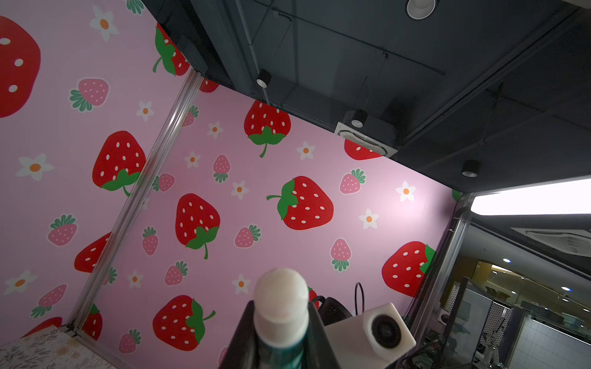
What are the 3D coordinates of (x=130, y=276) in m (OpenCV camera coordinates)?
(-0.544, 0.272, 0.710)

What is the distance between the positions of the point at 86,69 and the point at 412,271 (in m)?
1.015

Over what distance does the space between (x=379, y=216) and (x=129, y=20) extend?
0.872 m

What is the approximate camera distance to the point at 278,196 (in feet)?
2.261

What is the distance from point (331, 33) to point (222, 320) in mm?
2933

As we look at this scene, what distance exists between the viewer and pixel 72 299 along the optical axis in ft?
2.202

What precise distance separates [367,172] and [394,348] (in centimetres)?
55.8

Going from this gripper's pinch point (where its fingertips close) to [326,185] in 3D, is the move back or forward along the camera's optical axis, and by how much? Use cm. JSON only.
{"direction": "forward", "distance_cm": 58.2}

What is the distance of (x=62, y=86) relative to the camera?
47.3 cm

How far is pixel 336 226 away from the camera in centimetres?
66.2

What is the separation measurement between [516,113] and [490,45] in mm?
776

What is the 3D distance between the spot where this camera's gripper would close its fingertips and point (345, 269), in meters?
0.606

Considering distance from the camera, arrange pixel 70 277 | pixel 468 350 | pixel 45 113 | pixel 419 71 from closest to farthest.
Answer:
pixel 45 113 < pixel 468 350 < pixel 70 277 < pixel 419 71

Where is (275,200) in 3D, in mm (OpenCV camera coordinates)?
(-42, 27, 689)

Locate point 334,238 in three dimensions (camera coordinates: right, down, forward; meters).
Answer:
(0.148, 0.141, 0.658)

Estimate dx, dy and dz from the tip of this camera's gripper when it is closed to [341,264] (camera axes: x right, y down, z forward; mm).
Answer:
(166, 164, 553)

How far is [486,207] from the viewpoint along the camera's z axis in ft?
1.741

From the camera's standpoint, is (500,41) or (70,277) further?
(500,41)

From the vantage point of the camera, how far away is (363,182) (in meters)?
0.668

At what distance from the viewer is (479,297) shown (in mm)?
526

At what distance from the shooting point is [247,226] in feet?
2.256

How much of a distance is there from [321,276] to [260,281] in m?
0.629

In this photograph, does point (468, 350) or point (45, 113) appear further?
point (468, 350)

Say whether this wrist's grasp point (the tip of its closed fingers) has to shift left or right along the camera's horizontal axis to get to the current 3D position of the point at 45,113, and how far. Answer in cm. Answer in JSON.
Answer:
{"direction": "left", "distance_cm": 54.6}

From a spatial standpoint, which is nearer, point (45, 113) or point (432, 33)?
point (45, 113)

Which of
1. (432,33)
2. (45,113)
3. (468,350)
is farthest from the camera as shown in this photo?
(432,33)

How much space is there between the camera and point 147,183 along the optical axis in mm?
729
